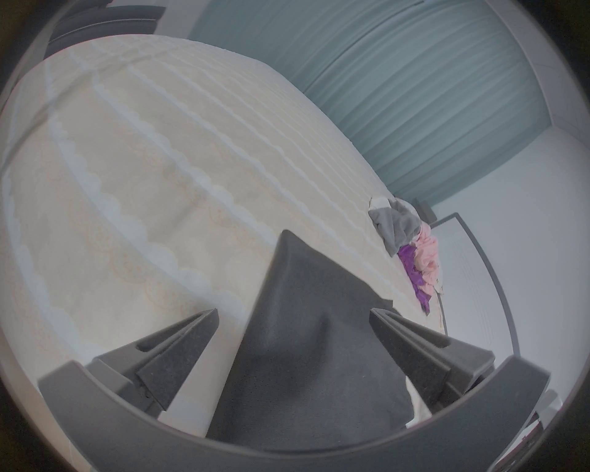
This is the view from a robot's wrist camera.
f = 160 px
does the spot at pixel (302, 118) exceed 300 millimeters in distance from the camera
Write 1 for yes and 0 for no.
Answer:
1
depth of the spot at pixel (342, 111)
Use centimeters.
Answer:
113.5 centimeters.
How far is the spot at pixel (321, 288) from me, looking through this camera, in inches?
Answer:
6.1 inches.
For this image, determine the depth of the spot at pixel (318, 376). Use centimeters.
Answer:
10.4 centimeters.
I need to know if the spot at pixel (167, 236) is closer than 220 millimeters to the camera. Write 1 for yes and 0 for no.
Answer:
1
